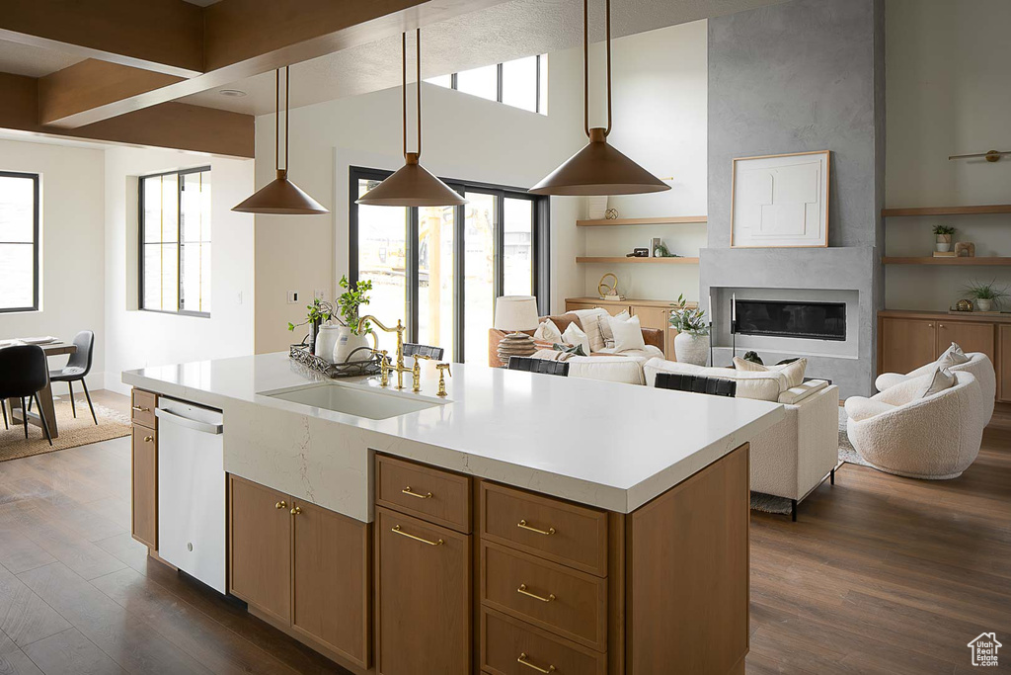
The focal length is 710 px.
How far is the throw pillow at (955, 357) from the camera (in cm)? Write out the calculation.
Edge pixels: (939, 366), (959, 345)
Physical size ≈ 19.9 cm
Size in the image = sqrt((959 - 939)^2 + (366 - 345)^2) = 29 px
Depth = focal length * physical size / size in the image = 710 * 19.9 / 29 = 487.2 cm
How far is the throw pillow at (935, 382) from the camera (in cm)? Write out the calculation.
Edge pixels: (920, 395), (956, 381)
Physical size ≈ 23.8 cm
Size in the image = sqrt((956 - 920)^2 + (395 - 381)^2) = 39 px
Depth = focal length * physical size / size in the image = 710 * 23.8 / 39 = 433.3 cm
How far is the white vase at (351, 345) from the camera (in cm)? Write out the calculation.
Edge pixels: (334, 346), (370, 346)
Physical size ≈ 16.3 cm
Size in the image = 370 - 334 = 36 px
Depth = focal length * physical size / size in the image = 710 * 16.3 / 36 = 321.5 cm
